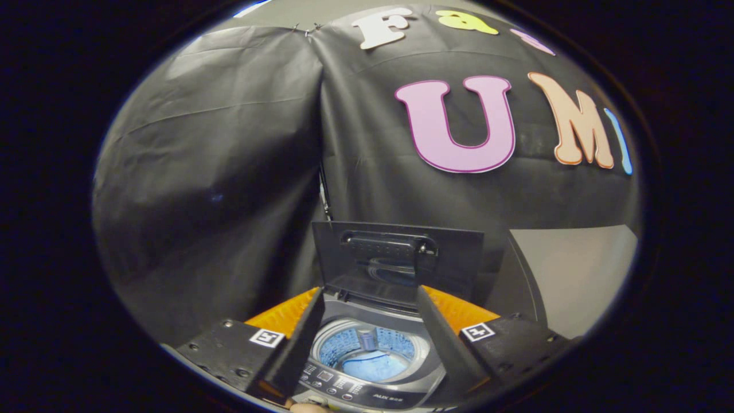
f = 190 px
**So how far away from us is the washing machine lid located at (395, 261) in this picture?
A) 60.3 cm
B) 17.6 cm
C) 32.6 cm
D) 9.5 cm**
C

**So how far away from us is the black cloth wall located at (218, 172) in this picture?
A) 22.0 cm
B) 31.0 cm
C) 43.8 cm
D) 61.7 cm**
B

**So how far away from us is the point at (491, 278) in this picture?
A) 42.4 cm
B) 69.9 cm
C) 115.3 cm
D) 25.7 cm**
A

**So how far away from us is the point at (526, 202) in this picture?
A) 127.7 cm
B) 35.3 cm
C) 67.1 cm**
B

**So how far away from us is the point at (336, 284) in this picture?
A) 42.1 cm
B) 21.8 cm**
A

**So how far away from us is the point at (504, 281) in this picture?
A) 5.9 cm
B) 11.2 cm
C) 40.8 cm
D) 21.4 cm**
D

